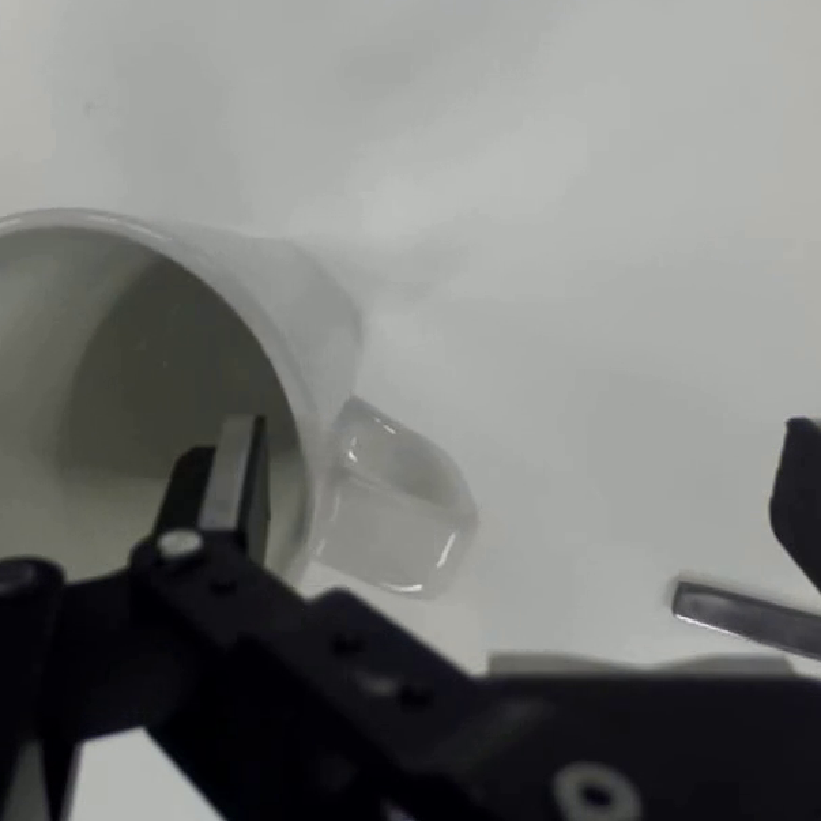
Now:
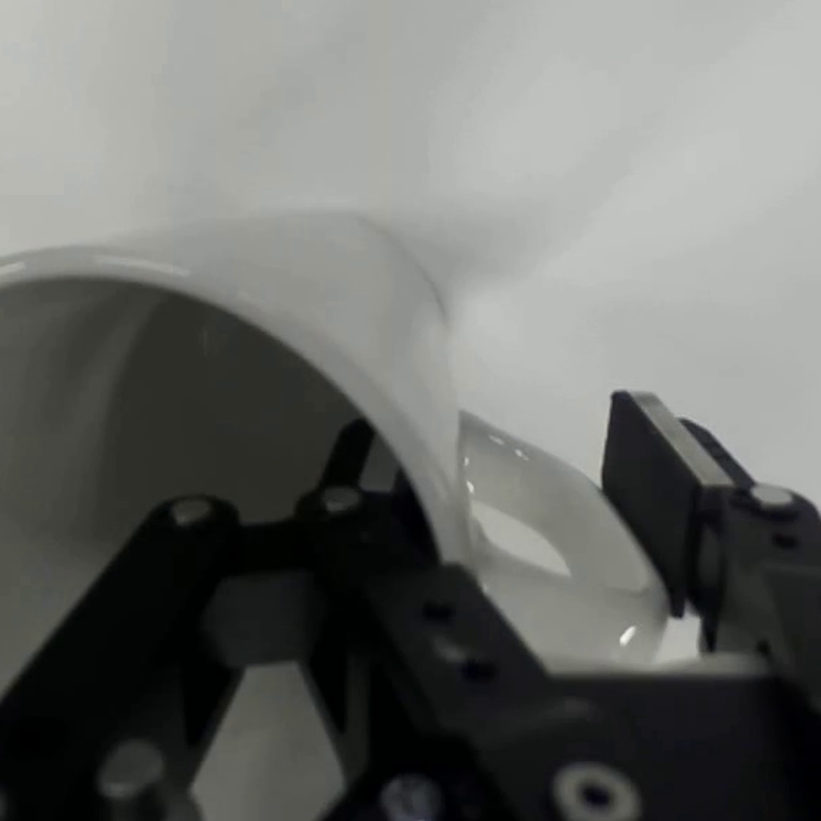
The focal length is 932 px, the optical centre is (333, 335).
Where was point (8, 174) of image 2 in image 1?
hidden
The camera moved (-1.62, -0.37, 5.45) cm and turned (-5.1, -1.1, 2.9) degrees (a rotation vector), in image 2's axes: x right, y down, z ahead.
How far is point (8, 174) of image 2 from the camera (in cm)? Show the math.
Match in image 1: hidden, so can't triangulate
Estimated depth ≈ 22.5 cm
